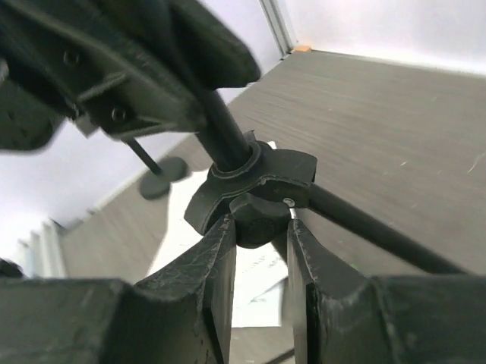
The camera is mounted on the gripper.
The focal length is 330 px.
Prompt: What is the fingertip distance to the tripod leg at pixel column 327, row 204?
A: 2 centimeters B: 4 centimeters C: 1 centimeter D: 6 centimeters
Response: B: 4 centimeters

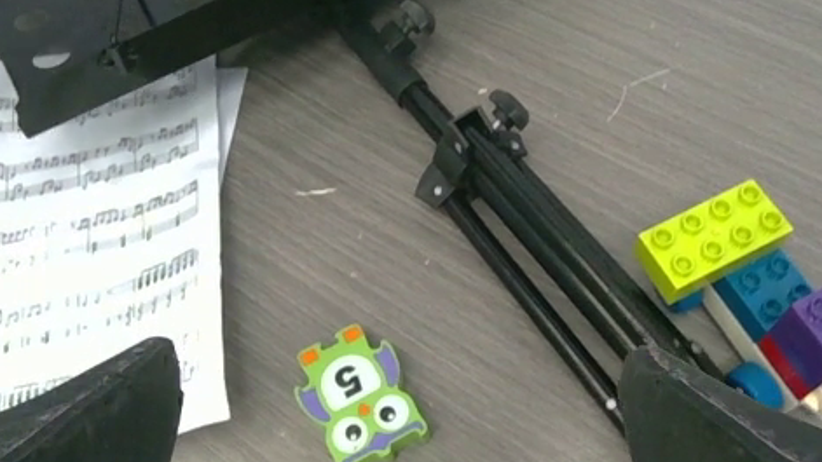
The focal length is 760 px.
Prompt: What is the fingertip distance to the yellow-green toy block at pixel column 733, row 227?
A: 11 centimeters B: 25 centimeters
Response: B: 25 centimeters

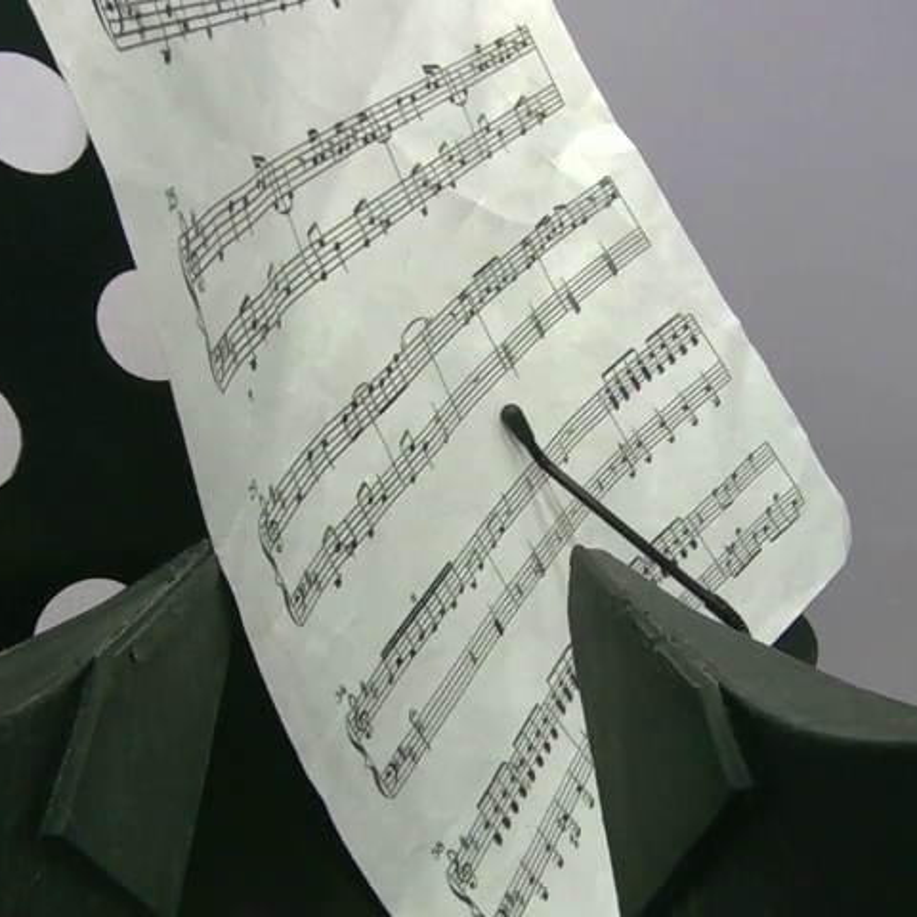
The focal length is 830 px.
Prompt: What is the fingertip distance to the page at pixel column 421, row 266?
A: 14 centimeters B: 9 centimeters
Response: B: 9 centimeters

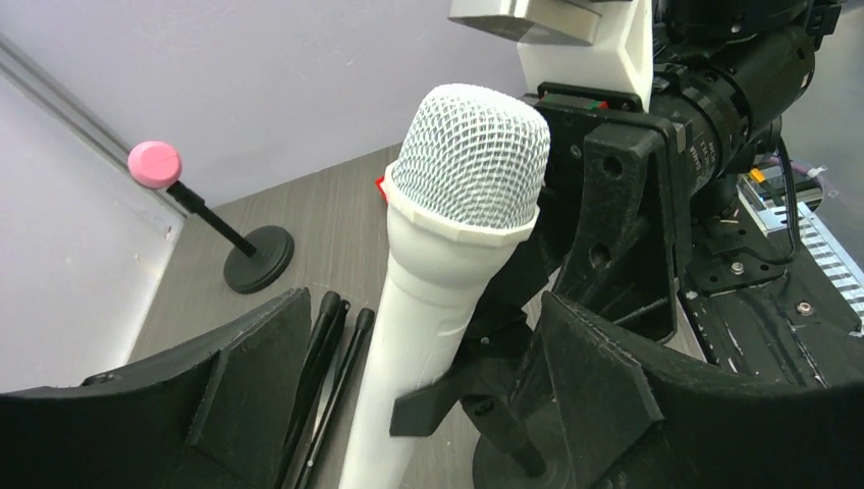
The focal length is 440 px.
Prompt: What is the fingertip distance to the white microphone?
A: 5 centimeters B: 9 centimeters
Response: A: 5 centimeters

